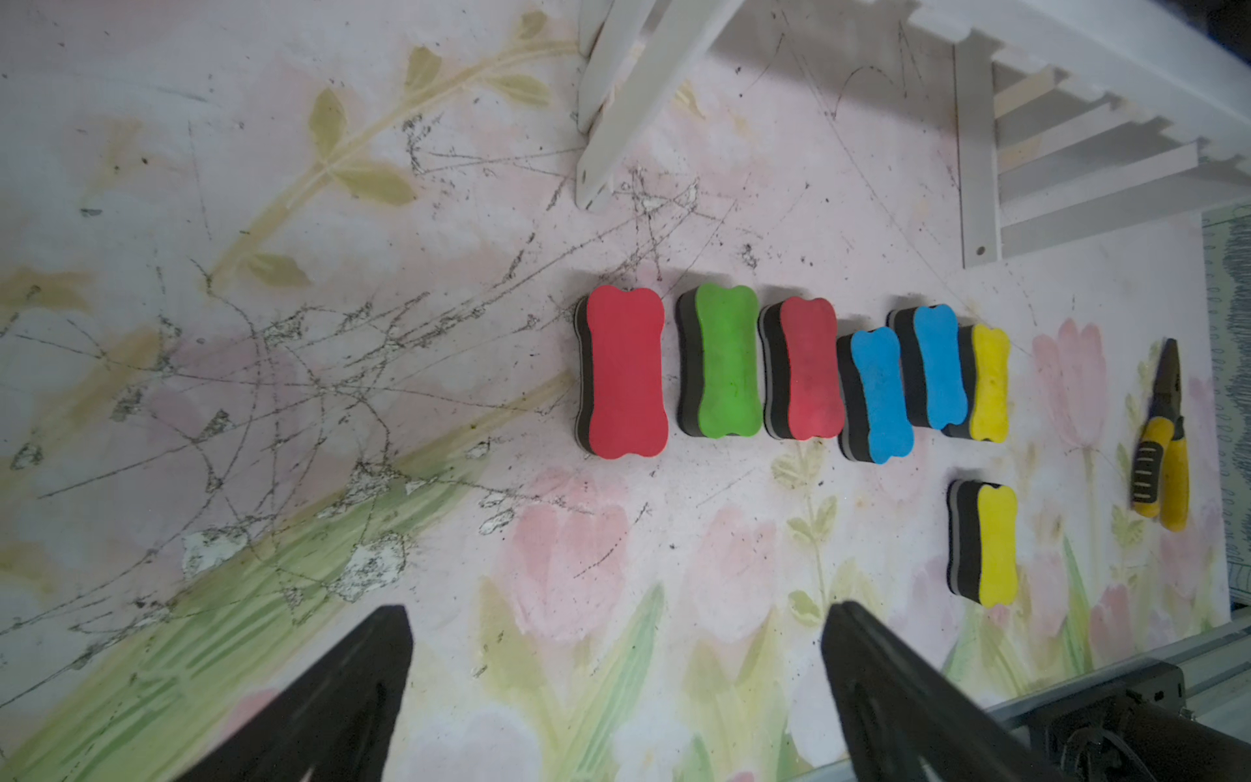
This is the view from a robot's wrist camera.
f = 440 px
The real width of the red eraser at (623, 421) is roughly 3.6 centimeters.
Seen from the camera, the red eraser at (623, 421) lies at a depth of 19.3 centimeters.
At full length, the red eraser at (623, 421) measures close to 6.8 centimeters.
